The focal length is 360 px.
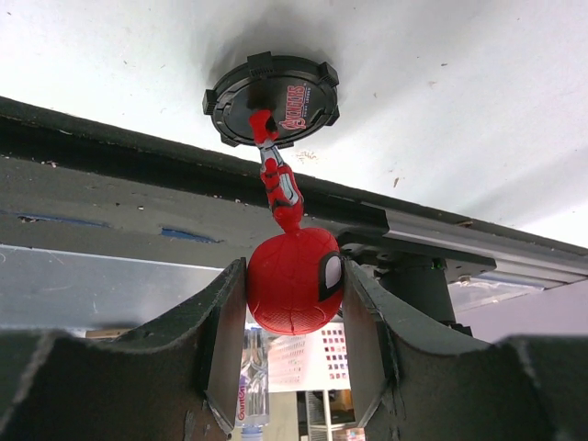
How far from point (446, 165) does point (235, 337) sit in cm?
16.9

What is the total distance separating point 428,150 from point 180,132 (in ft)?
0.439

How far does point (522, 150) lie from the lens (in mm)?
207

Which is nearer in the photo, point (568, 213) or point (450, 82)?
point (450, 82)

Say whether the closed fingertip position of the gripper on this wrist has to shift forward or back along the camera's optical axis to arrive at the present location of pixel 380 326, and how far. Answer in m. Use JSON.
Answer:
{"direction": "back", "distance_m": 0.072}

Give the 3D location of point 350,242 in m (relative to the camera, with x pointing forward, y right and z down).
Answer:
(0.306, 0.044, 0.016)

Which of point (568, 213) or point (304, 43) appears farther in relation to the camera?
point (568, 213)

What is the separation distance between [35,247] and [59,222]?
5.3cm

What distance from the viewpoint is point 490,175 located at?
0.230 meters

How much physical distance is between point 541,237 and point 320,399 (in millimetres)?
3734

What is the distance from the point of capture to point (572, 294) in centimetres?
49.9

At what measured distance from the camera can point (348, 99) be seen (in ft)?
0.533

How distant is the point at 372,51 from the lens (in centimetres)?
13.9

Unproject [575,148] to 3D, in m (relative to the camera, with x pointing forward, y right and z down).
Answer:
(0.209, 0.163, -0.044)

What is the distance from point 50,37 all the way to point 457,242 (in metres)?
0.333

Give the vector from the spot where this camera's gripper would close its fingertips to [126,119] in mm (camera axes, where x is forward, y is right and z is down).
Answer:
(15, -78, -64)

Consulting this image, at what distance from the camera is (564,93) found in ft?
0.547

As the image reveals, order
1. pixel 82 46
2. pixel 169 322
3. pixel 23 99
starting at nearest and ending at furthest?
1. pixel 169 322
2. pixel 82 46
3. pixel 23 99

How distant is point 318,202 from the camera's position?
0.265 metres

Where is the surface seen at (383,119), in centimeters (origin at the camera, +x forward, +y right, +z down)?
(17.6, 4.2, -5.1)

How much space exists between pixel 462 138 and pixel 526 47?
0.057 m

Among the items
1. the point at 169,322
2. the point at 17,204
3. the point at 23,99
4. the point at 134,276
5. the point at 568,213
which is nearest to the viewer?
the point at 169,322

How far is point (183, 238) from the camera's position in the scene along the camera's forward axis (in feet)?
0.902

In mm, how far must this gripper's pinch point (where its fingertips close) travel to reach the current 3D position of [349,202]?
144

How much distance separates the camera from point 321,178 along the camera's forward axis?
220 mm

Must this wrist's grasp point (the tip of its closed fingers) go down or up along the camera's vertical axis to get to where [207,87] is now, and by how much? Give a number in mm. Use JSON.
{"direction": "up", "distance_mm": 74}

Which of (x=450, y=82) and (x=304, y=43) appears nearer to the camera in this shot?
(x=304, y=43)
